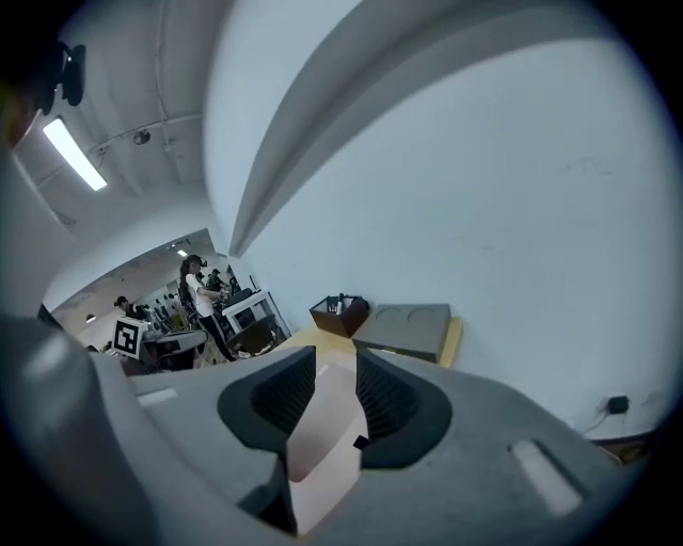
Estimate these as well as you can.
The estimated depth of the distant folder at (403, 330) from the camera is 402mm.
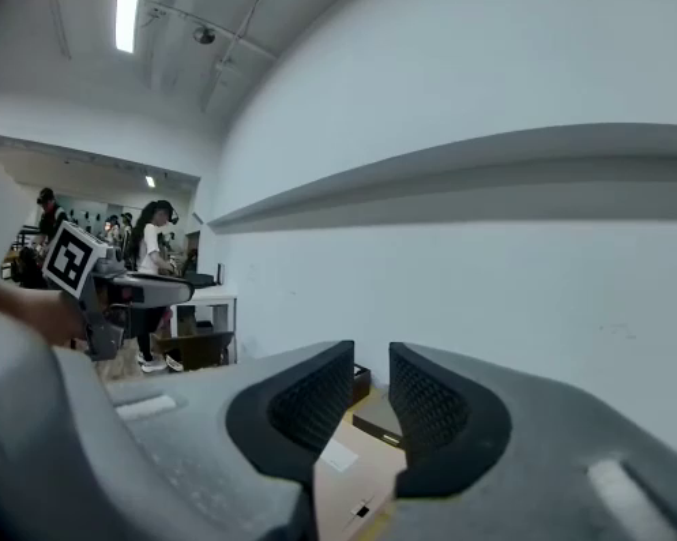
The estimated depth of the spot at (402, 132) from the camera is 453mm.
